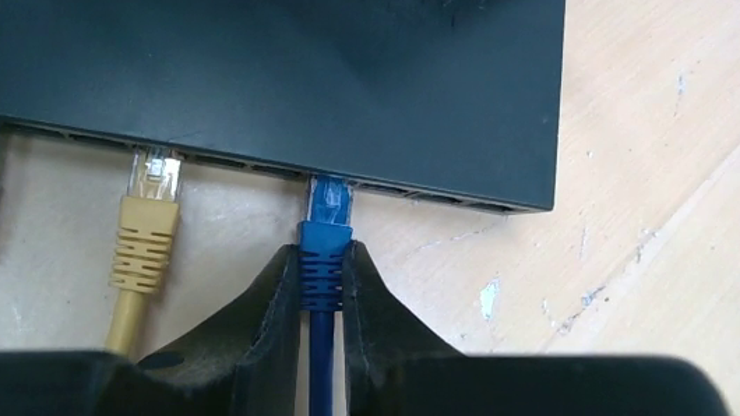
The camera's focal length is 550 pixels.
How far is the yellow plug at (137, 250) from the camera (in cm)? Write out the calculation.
Actual span ≈ 1.3 cm
Opposite edges: (116, 248), (170, 255)
Span in pixels = √((170 - 116)² + (255 - 248)²) = 54 px
Distance = focal length · actual span / span in pixels = 550 · 1.3 / 54 = 13.2 cm
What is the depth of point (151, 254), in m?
0.134
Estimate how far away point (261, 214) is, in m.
0.153
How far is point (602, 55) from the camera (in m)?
0.188
